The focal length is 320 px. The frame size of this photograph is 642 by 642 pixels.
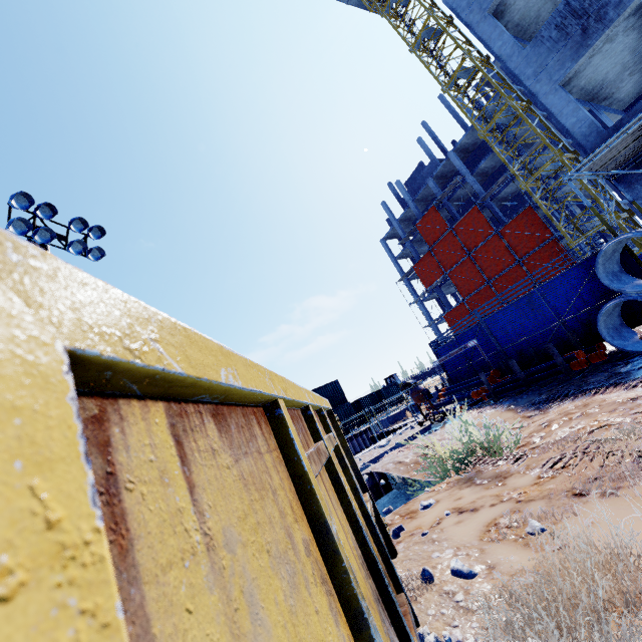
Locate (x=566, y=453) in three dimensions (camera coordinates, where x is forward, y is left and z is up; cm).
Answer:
(391, -299, -162)

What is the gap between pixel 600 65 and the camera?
11164 millimetres

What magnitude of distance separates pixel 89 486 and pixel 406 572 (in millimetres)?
3415

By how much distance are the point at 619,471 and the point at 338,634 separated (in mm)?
3597

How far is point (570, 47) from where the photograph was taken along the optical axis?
9844 mm

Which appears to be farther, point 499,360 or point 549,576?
point 499,360

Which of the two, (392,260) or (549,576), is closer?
(549,576)

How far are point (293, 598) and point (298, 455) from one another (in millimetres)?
414

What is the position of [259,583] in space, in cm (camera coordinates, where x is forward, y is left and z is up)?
(56, 11, -46)

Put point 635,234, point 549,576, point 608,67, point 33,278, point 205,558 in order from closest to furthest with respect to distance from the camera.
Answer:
point 33,278 → point 205,558 → point 549,576 → point 635,234 → point 608,67

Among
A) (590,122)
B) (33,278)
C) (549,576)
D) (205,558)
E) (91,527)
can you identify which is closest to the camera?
(91,527)

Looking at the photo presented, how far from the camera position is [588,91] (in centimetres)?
1226

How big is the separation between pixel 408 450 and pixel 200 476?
8311mm

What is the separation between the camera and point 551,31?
1012cm

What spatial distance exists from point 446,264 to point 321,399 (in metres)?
41.7

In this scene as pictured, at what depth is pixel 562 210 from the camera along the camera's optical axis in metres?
20.2

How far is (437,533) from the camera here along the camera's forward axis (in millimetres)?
3398

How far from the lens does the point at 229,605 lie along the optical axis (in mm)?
455

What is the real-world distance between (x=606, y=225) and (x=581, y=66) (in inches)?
286

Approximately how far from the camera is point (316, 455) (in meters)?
1.39

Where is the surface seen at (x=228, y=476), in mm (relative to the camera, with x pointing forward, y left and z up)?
(631, 182, -307)

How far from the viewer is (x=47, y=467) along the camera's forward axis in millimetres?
220
